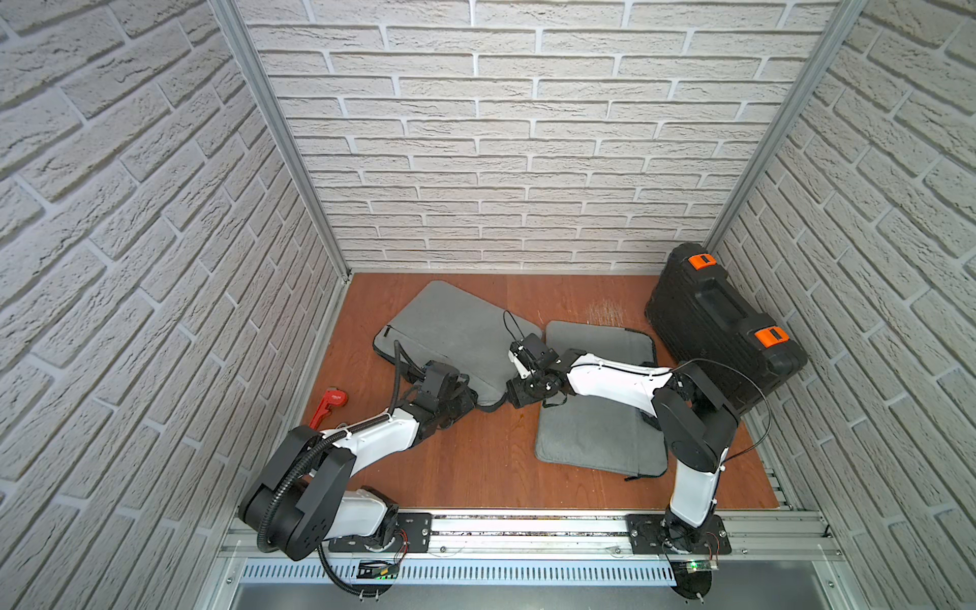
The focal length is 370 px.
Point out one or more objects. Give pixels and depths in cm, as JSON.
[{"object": "black plastic tool case", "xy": [698, 315], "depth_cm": 87.7}]
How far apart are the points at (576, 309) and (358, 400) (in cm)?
67.2
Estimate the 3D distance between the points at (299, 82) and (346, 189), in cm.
27.4
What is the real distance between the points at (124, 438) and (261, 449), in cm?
34.8
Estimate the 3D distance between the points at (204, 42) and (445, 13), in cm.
44.8
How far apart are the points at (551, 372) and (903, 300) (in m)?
0.596
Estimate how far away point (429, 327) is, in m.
1.036
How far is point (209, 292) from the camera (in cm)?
68.8
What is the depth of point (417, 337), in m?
1.021
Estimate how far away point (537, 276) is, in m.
1.228
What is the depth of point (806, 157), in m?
0.817
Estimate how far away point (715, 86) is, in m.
0.833
